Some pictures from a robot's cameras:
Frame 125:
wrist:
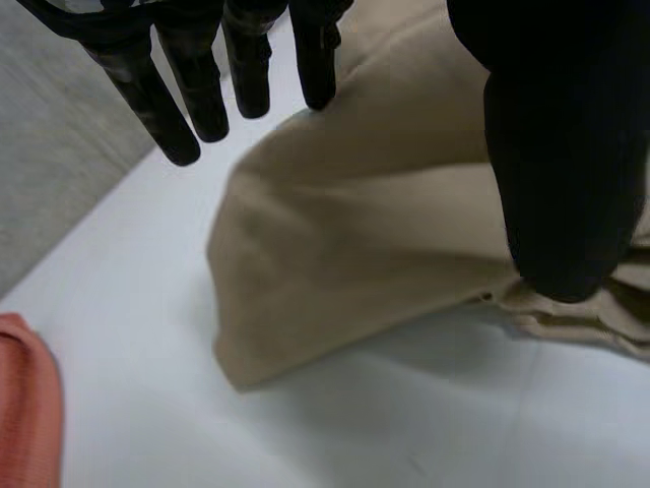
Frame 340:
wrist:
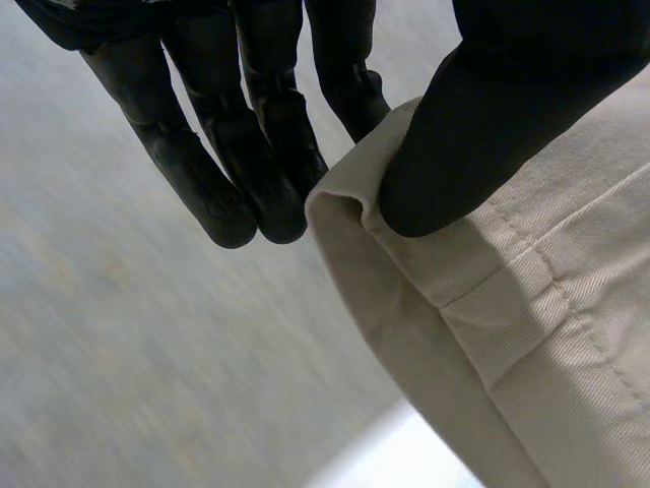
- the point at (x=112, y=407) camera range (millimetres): 514
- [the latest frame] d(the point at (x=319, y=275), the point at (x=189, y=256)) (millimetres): 186
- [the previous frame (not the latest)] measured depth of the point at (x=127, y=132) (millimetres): 534
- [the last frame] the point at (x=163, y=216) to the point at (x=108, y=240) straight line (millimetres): 76
